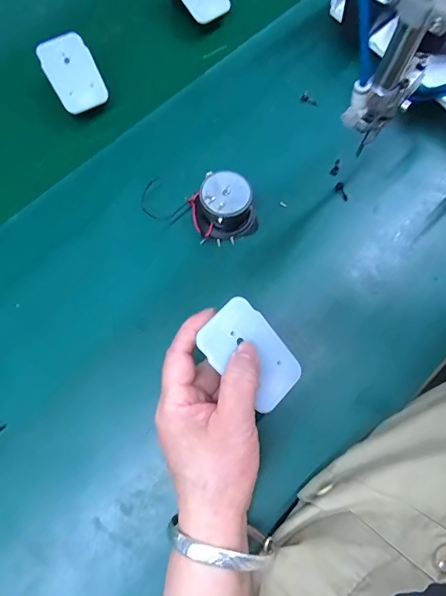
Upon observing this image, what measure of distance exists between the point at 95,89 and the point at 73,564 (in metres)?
0.400

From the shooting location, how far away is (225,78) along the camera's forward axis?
0.432 metres

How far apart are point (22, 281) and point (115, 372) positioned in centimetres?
11.4

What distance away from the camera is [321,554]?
0.236 m

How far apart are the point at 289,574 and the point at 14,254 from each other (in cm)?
32.0

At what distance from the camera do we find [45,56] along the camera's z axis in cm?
40.4

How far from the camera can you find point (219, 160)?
1.384 ft

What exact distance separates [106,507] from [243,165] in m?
0.314

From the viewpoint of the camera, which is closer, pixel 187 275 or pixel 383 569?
pixel 383 569

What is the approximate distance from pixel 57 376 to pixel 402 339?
285 millimetres

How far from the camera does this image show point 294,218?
0.394 m

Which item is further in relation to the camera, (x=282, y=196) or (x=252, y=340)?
(x=282, y=196)

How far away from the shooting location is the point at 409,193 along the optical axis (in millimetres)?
402

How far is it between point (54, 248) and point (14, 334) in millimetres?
81

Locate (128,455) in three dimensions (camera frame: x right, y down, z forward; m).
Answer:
(-0.072, 0.121, 0.331)

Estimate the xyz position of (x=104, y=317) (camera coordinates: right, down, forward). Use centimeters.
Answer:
(-9.9, 1.6, 36.3)

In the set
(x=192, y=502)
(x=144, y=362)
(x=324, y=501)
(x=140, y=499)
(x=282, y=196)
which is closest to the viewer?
(x=192, y=502)

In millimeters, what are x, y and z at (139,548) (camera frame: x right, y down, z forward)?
(-60, 178, 309)

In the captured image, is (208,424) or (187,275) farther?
(187,275)

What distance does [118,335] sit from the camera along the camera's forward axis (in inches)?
14.19

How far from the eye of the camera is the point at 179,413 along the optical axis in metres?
0.255

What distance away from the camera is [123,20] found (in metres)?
0.471

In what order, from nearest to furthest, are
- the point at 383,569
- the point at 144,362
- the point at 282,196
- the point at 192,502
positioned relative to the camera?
1. the point at 383,569
2. the point at 192,502
3. the point at 144,362
4. the point at 282,196
